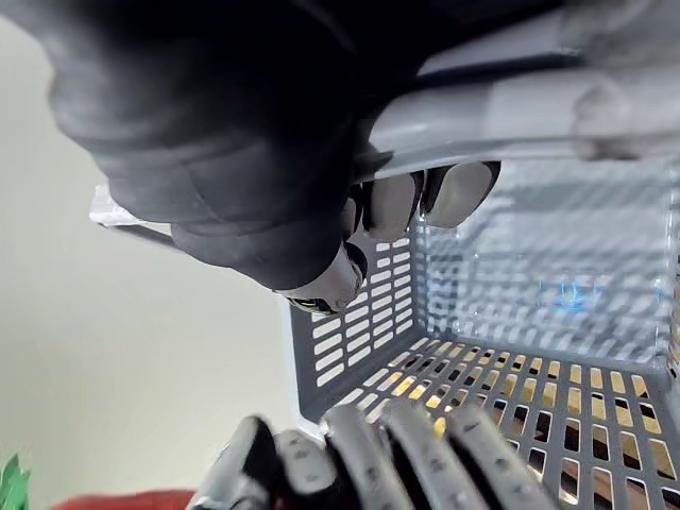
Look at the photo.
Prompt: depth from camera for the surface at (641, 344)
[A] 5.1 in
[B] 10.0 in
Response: [B]

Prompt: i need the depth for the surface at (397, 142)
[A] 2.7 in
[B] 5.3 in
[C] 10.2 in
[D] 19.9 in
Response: [A]

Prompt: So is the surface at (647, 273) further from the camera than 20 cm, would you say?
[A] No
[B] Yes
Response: [B]

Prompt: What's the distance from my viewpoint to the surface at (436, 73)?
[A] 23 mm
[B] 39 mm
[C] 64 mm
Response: [C]

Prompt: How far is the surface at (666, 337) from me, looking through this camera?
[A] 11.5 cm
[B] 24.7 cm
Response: [B]

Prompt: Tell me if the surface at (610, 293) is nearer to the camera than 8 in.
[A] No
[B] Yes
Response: [A]

